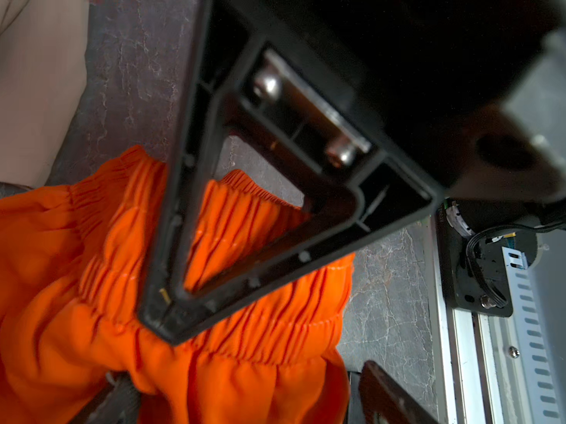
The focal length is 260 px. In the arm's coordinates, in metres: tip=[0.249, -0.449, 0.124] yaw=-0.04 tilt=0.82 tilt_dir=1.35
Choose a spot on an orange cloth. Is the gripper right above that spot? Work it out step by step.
Orange cloth: at (262, 408)
Going straight down, the gripper lands at: (248, 379)
Offset right in the picture ≈ 0.001 m
Offset up in the picture ≈ -0.005 m
Picture right, in the arm's axes = (cos(yaw), sin(yaw)) = (cos(-0.04), sin(-0.04)) = (0.999, -0.040)
Picture up, in the arm's axes = (-sin(yaw), cos(yaw)) = (0.040, 0.999)
Move = offset right × picture right + offset up × picture up = 0.001 × (0.999, -0.040) + (-0.005) × (0.040, 0.999) = (0.001, -0.005) m
Target = tip + move = (0.249, -0.449) + (0.001, -0.005) = (0.250, -0.454) m
Length of the move = √(0.001² + (-0.005)²) = 0.005 m
Lined up (within 0.02 m)? 0.005 < 0.02, so yes
